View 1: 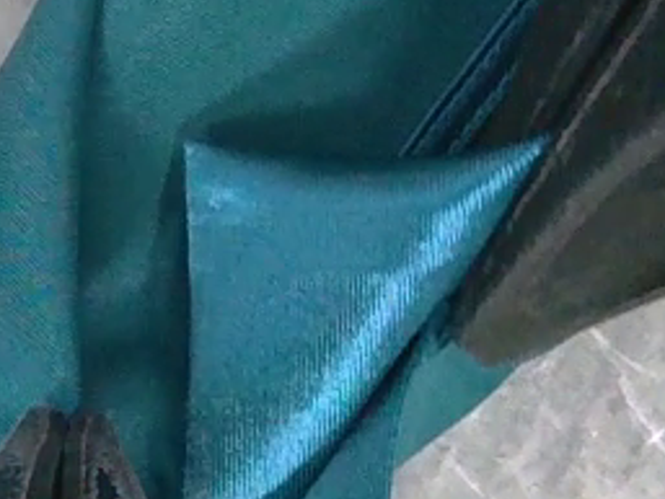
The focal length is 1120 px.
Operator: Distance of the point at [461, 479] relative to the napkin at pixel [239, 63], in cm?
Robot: about 8.5 cm
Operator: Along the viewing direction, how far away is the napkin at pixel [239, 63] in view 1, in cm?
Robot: about 16.4 cm
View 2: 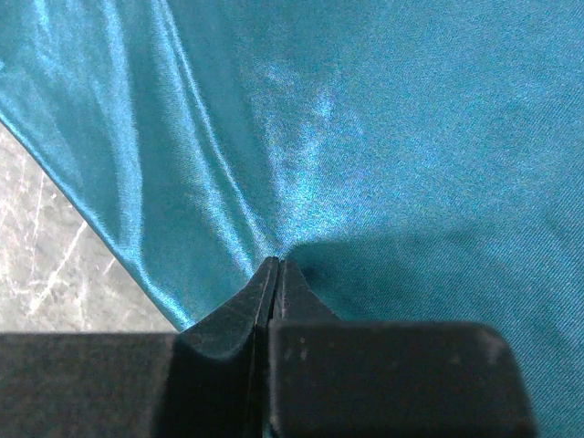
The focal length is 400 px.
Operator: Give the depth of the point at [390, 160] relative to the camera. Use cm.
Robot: about 13.0 cm
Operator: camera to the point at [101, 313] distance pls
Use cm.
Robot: about 22.2 cm
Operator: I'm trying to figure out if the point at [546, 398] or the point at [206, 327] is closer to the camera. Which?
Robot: the point at [206, 327]
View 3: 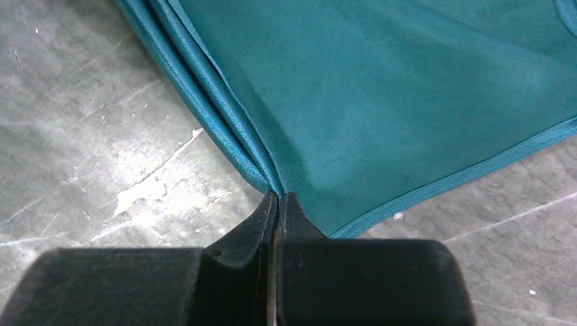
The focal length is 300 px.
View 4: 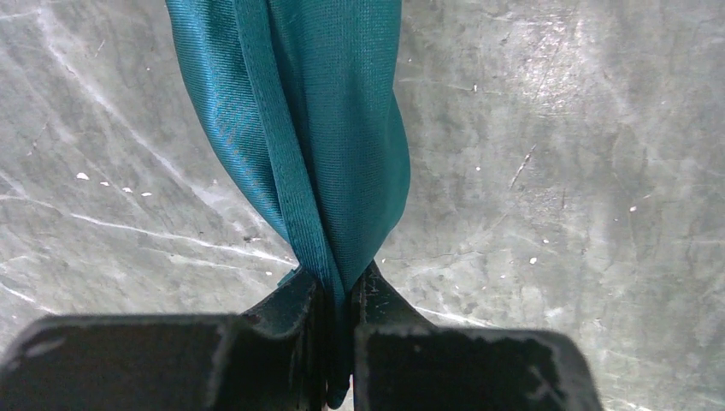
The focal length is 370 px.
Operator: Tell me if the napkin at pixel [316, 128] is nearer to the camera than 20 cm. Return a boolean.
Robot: true
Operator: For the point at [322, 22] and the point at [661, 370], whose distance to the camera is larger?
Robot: the point at [661, 370]
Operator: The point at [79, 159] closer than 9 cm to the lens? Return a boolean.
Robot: false
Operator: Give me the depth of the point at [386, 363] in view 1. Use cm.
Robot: about 15.3 cm
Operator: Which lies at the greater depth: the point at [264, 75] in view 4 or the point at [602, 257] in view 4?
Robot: the point at [602, 257] in view 4
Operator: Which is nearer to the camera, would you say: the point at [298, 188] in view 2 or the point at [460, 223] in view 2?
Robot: the point at [460, 223] in view 2
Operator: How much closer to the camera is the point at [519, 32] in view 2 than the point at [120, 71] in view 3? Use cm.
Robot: 5.8 cm
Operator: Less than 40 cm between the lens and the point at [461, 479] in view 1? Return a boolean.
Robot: true
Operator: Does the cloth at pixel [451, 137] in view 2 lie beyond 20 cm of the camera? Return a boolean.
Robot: false
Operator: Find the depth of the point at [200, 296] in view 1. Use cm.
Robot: about 15.6 cm
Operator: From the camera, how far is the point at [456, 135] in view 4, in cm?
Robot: about 14.5 cm
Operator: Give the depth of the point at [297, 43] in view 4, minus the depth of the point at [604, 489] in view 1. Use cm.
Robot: -11.0 cm
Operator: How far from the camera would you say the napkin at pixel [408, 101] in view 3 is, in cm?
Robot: about 17.0 cm
